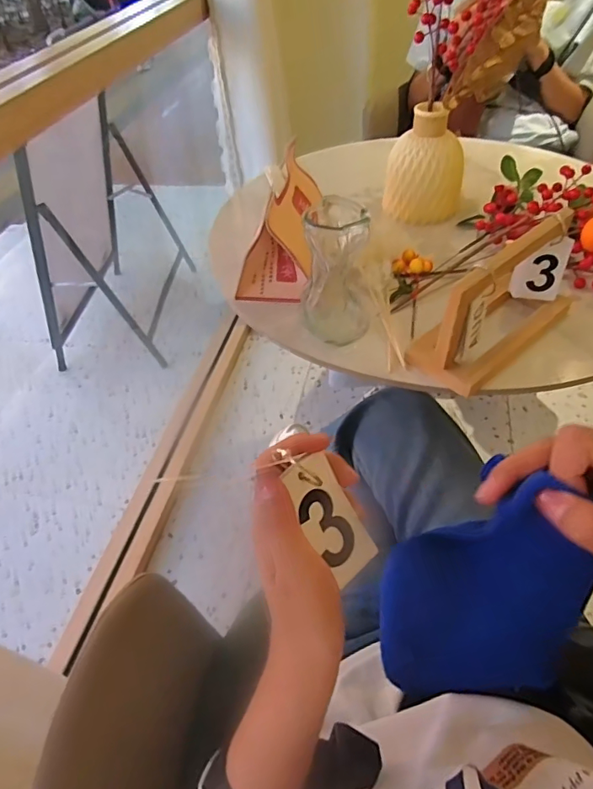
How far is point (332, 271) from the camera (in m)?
0.525
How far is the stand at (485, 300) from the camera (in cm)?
53.2
